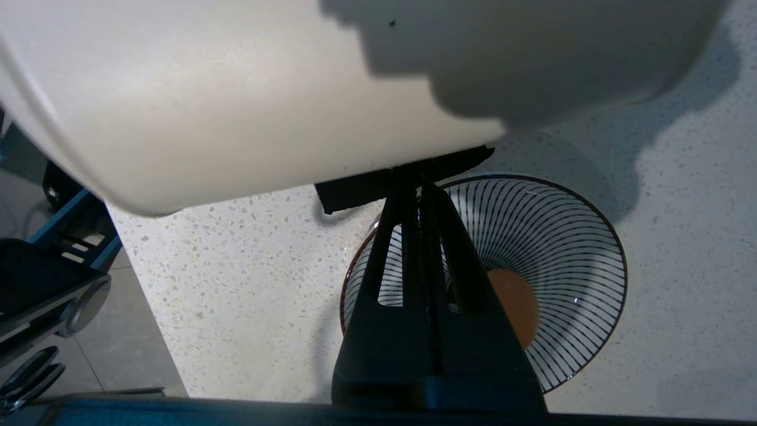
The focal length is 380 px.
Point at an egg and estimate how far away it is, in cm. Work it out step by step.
Pixel: (511, 286)
Edges: (503, 269), (534, 334)
Size in the image = √((534 − 503)² + (334 − 269)²) = 72 px
Real size ≈ 4.6 cm
Distance = focal length × real size / size in the image = 380 × 4.6 / 72 = 24.3 cm
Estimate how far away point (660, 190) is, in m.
0.246
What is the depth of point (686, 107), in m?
0.225
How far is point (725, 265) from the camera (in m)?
0.273
